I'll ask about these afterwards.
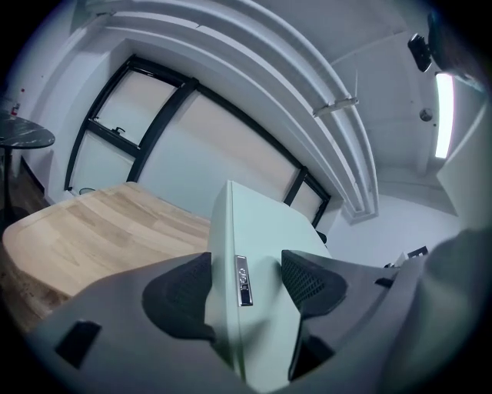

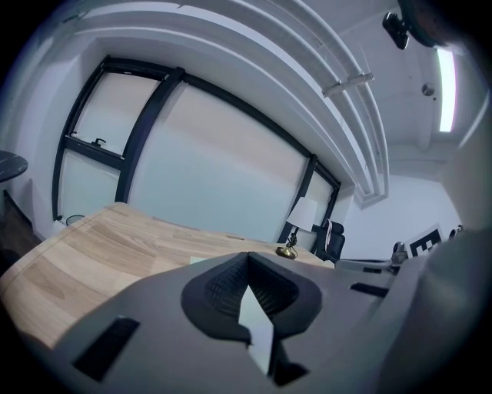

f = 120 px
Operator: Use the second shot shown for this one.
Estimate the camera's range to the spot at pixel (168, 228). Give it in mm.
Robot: 449 mm.
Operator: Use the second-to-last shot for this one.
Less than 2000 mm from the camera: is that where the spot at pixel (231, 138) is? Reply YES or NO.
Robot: YES
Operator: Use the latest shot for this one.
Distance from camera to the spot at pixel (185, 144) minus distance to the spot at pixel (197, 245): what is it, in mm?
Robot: by 348 mm
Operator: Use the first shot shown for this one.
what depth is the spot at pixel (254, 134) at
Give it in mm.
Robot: 1155 mm or so.
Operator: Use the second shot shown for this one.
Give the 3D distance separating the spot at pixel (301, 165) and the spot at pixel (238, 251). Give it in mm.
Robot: Around 1192 mm.
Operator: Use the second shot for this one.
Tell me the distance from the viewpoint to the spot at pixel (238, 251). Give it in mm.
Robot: Depth: 515 mm.
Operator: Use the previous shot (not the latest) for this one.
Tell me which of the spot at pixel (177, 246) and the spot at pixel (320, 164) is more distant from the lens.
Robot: The spot at pixel (320, 164) lies farther out.
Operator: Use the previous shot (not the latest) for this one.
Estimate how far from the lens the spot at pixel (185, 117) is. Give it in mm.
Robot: I'd say 884 mm.
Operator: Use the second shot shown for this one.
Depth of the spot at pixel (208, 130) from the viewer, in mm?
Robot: About 826 mm from the camera.
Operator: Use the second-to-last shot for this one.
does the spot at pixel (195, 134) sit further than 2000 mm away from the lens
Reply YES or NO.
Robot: NO
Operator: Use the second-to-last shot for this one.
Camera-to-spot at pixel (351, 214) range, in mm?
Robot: That's 1906 mm.
